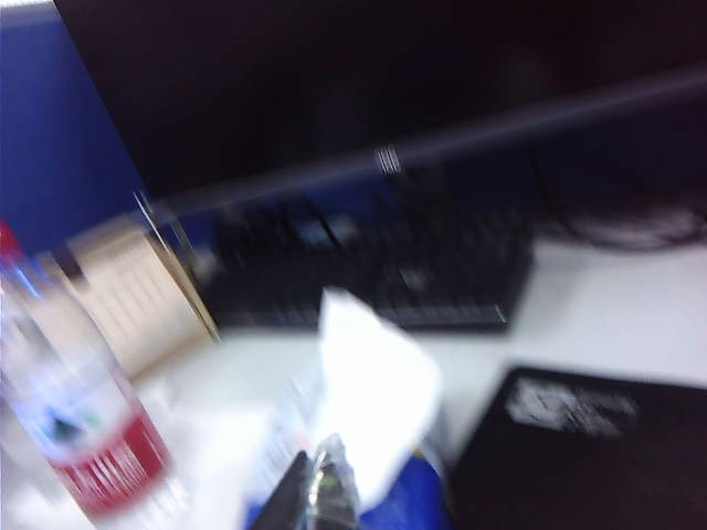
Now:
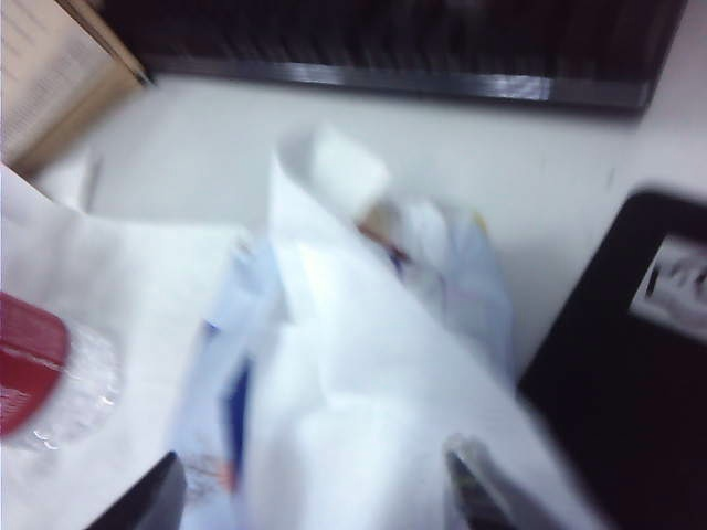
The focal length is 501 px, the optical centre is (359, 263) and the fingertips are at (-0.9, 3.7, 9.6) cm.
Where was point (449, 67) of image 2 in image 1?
[407, 313]
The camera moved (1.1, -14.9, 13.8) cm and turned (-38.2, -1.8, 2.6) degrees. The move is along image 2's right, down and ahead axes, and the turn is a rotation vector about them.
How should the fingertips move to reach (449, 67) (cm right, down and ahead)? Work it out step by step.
Same point in image 1: (407, 313)
Lens distortion: small
Without the rotation = (407, 313) rotated by (38.2, 1.8, -2.6) degrees = (428, -60)
Disparity in y = -60 − 67 = -127 px
Pixels from centre = -60 − 263 = -323 px
Depth = (focal length × move down − pixels from centre × move ahead) ÷ disparity = (501 × (-14.9) − (-323) × 13.8) ÷ (-127) = (-7464.9 − (-4457.4)) ÷ (-127) = -3007.5 ÷ (-127) = 23.7 cm
Right of the camera = (x − centre x) × depth ÷ focal length = (449 − 359) × 23.7 ÷ 501 = 4.3 cm
Down from the camera = (y − centre y) × depth ÷ focal length = (67 − 263) × 23.7 ÷ 501 = -9.3 cm
From the fingertips = (right, down, depth) − fingertips = (4.3, -9.3, 23.7) − (-0.9, 3.7, 9.6) = (5.2, -13.0, 14.1) cm
Between the fingers? no
